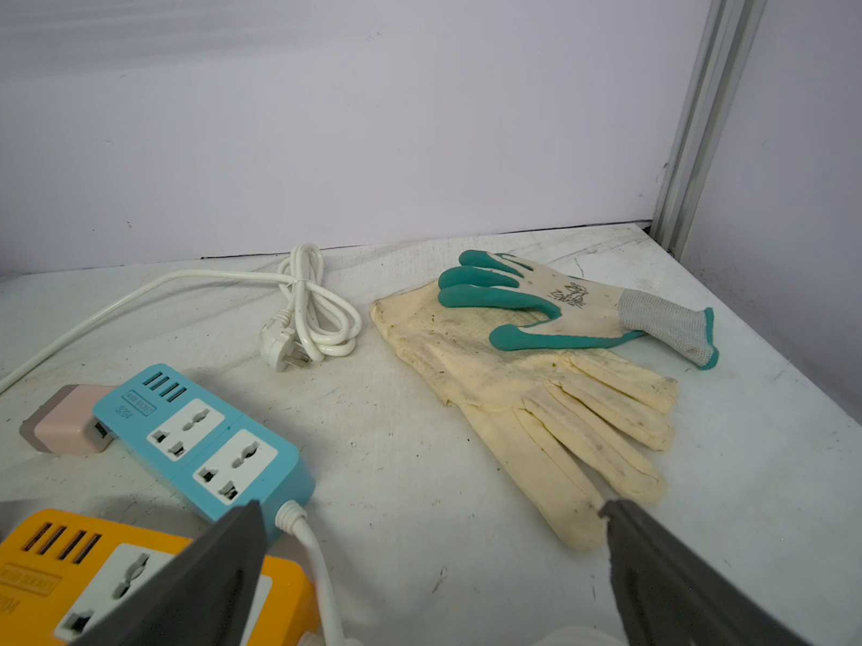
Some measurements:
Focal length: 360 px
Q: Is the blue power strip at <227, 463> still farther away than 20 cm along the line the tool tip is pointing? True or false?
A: false
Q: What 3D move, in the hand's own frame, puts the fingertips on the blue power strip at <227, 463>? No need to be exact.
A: 12 cm to the left, 7 cm down, 9 cm forward
